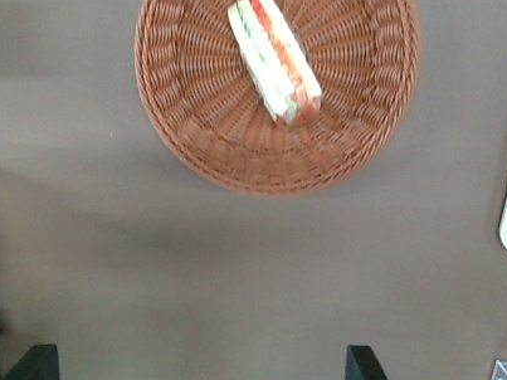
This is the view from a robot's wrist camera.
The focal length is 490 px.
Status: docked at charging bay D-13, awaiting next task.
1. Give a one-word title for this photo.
Lunch
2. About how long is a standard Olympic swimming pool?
An Olympic swimming pool is 50 metres long.
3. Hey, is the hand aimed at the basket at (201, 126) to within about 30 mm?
no
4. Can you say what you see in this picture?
I see a wrapped sandwich in a round brown wicker basket on a plain grey surface, with dark gripper tips at the bottom edge.
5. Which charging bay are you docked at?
I am docked at charging bay D-13.
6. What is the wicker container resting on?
It is resting on a smooth grey surface.
